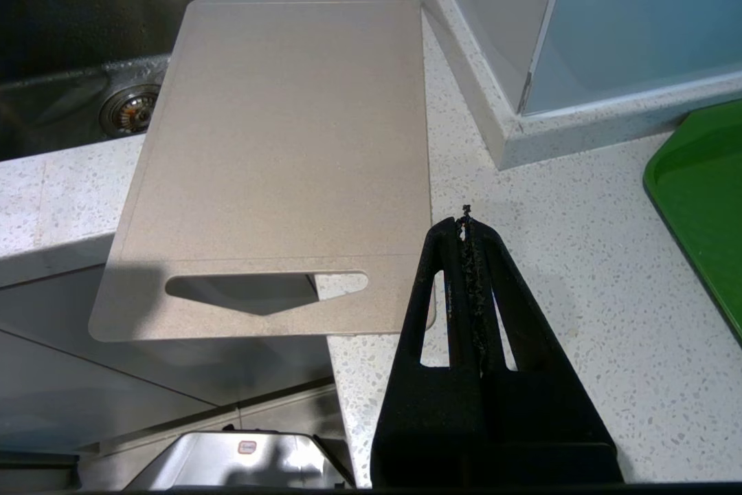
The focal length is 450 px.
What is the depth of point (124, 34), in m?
0.679
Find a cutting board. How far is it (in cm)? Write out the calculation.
Pixel: (286, 151)
Edge pixels: (135, 170), (429, 170)
Span in the image = 429 − 135 = 294 px
Actual span ≈ 24.7 cm
Depth = focal length × actual span / span in the image = 450 × 24.7 / 294 = 37.8 cm
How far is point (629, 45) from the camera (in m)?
0.319
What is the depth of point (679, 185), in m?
0.376
